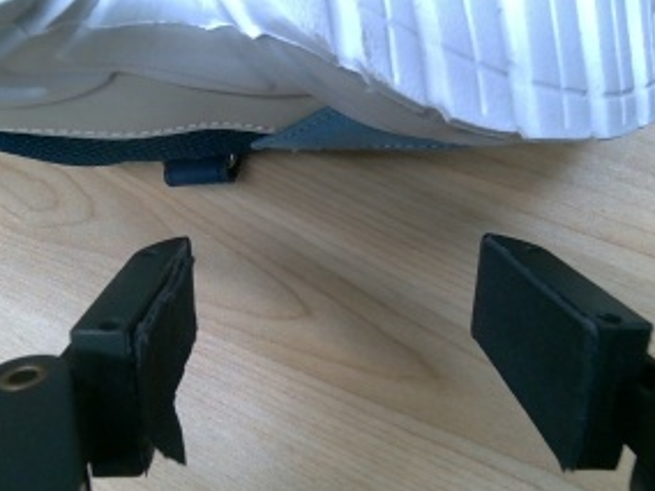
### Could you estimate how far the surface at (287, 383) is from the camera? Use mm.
about 146 mm

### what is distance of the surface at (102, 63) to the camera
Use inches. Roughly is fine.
about 3 in

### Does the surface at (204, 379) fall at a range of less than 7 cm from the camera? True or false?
false

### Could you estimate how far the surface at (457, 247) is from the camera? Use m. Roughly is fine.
about 0.15 m

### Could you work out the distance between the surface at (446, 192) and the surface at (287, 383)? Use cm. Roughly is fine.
about 7 cm

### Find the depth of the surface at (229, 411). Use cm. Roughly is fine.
about 15 cm

